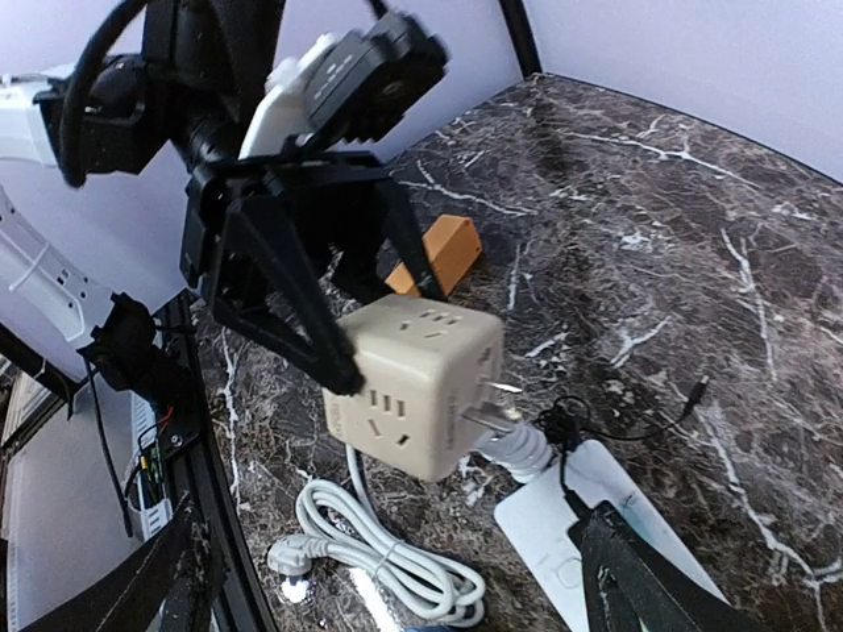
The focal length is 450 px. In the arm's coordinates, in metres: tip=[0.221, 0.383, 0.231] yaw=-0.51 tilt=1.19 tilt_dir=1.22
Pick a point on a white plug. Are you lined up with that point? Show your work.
White plug: pixel (428, 354)
Spot straight below the gripper: (530, 602)
Gap right in the picture ≈ -0.002 m
Gap up in the picture ≈ 0.069 m
Picture right, in the arm's axes = (cos(yaw), sin(yaw)) = (cos(-0.51), sin(-0.51)) = (0.873, -0.488)
Picture up, in the arm's axes = (-sin(yaw), cos(yaw)) = (0.488, 0.873)
Move = gap right × picture right + gap up × picture up = -0.002 × (0.873, -0.488) + 0.069 × (0.488, 0.873) = (0.032, 0.061) m
Target = tip + move = (0.221, 0.383) + (0.032, 0.061) = (0.253, 0.444) m
Length of the move = √(0.032² + 0.061²) = 0.069 m
Lined up (within 0.02 m)? 0.069 ≥ 0.02, so no
